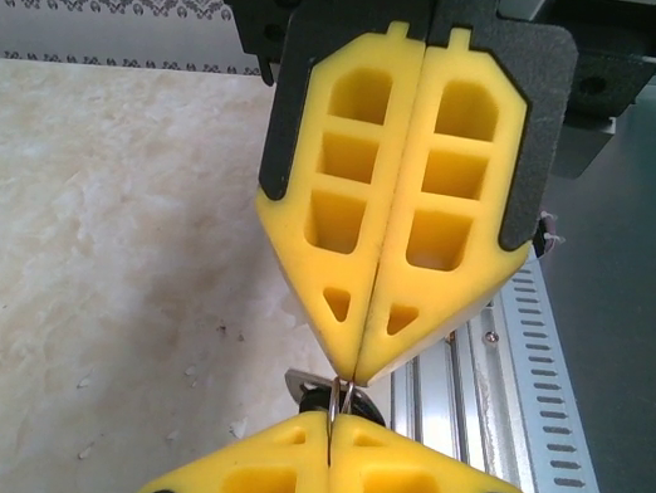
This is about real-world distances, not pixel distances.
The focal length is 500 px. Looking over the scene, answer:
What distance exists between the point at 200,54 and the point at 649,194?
22.97 inches

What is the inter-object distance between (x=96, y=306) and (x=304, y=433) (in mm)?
353

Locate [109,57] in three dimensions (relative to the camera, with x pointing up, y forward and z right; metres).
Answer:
(0.271, 0.710, -0.313)

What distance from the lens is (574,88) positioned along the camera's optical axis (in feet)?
0.402

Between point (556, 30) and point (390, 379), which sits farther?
point (390, 379)

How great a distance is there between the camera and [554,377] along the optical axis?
356mm

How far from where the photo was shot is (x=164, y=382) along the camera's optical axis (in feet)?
1.128

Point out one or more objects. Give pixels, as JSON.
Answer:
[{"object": "thin grey metal keyring", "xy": [334, 400]}]

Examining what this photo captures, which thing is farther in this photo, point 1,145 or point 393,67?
point 1,145

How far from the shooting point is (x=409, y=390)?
1.141 feet

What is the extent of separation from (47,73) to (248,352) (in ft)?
1.628

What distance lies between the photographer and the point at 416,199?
0.088 metres

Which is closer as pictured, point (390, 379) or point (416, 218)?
point (416, 218)

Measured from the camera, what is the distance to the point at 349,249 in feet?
0.343

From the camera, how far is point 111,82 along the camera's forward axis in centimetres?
61.6

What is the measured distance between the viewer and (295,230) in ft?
0.300

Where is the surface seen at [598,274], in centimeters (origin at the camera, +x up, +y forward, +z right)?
(-2.5, 42.6, 23.4)

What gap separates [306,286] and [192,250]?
0.357 metres
